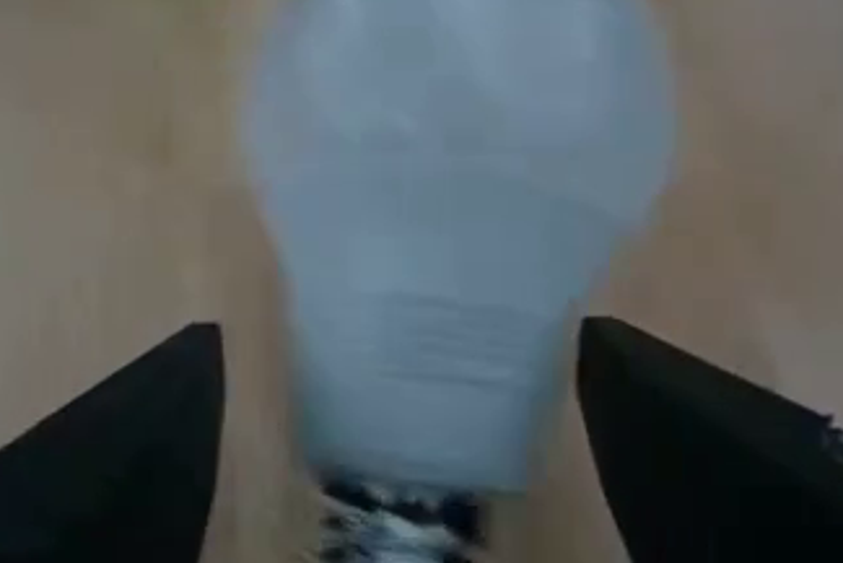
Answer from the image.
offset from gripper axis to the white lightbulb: 0.006 metres right; 0.033 metres up
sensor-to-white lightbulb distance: 0.102 metres
